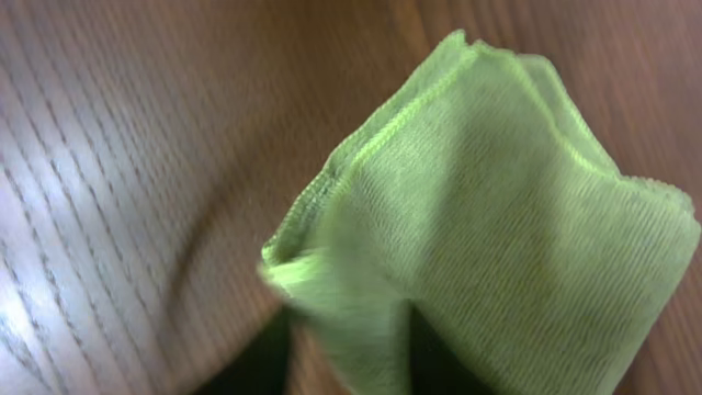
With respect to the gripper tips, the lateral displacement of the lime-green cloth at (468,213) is 0.052 m right.
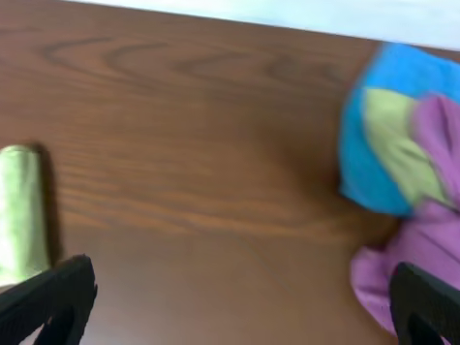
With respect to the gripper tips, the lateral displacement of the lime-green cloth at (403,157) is 0.223 m right.
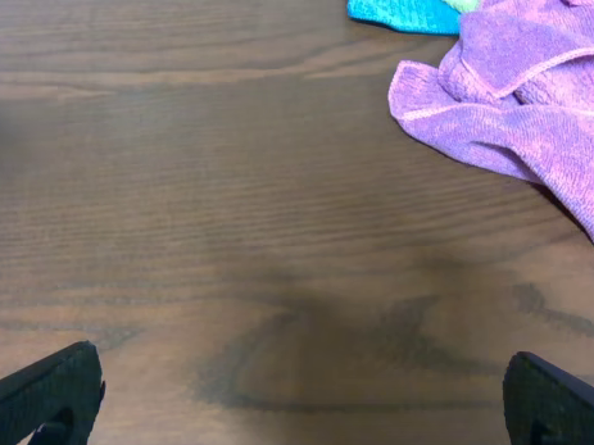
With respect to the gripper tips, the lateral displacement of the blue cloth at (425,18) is 0.102 m right.
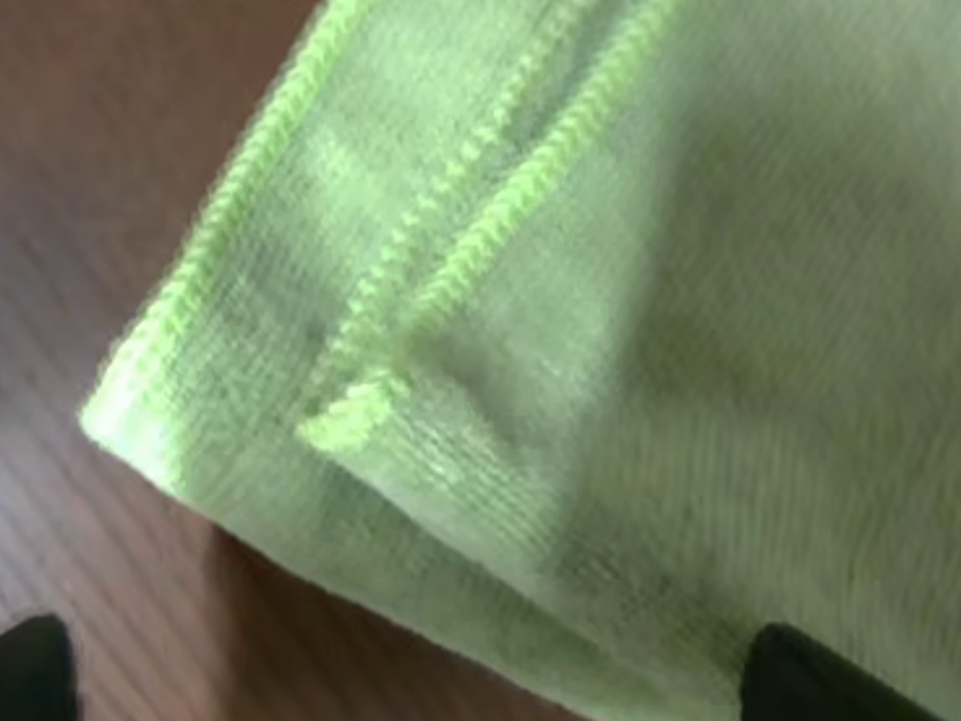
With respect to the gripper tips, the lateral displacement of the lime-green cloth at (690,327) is 0.044 m right.
